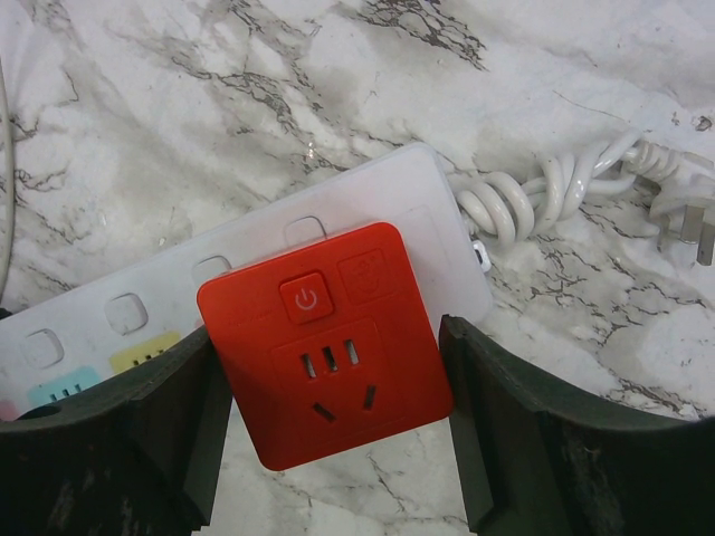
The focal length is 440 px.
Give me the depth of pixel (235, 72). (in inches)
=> 8.1 inches.
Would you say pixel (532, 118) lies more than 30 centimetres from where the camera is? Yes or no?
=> No.
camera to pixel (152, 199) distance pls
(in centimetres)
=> 21.3 centimetres.
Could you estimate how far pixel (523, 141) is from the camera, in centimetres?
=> 20.1 centimetres.
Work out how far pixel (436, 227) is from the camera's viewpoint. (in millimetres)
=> 170 millimetres.
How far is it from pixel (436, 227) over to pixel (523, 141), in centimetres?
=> 7.0 centimetres.
